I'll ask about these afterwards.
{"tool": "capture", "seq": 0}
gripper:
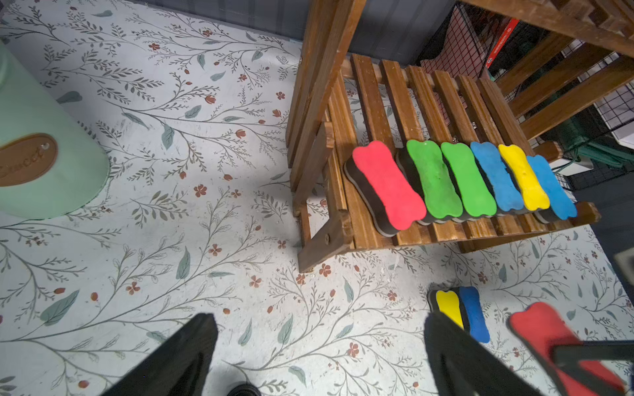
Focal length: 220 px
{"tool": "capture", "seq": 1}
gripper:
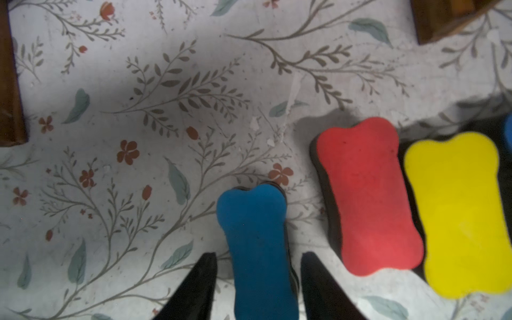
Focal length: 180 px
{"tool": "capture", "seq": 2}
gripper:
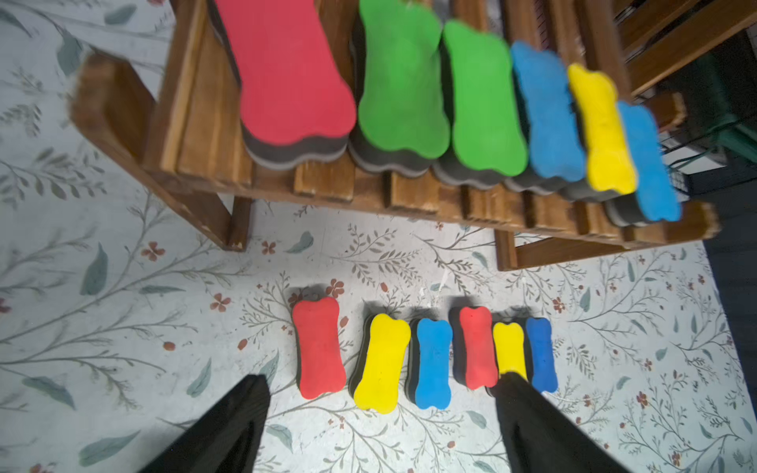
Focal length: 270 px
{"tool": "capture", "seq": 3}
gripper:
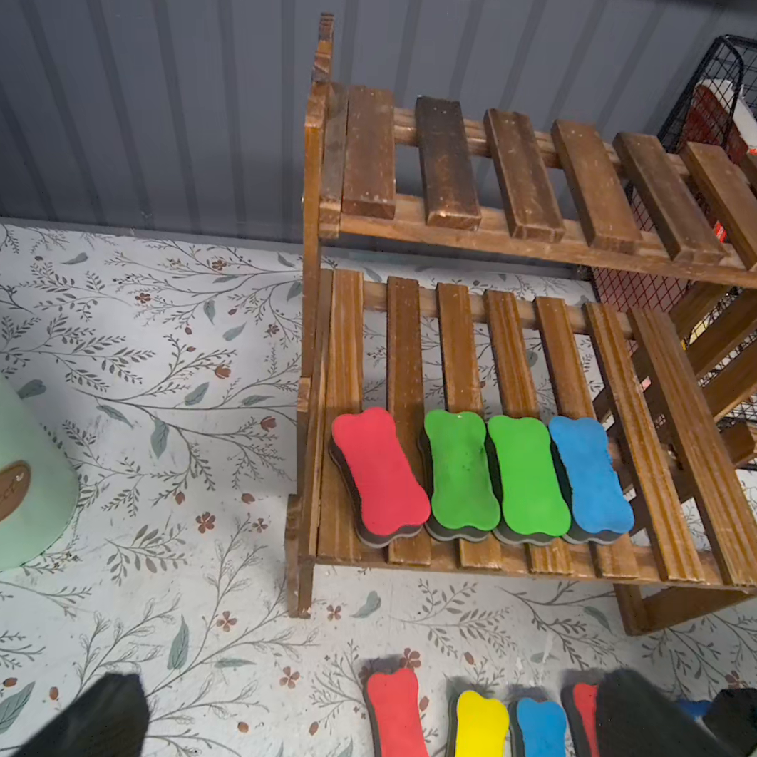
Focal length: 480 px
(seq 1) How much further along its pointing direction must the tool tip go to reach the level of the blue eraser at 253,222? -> 0.2 in
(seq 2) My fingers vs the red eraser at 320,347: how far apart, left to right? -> left by 1.8 in
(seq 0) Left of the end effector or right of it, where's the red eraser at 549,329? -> right
